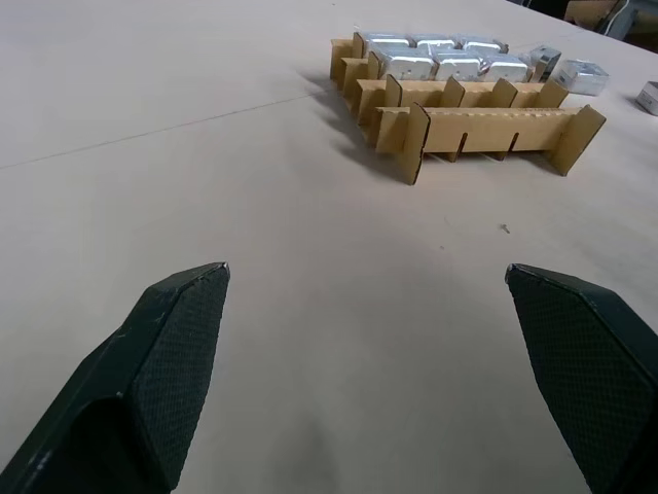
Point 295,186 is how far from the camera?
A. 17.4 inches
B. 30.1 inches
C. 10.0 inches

C

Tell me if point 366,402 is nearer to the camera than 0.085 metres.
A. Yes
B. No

B

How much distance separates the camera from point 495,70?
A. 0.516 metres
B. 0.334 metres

B

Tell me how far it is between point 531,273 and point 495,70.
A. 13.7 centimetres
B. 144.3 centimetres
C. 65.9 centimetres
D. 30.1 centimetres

D

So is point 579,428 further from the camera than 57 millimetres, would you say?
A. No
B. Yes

B

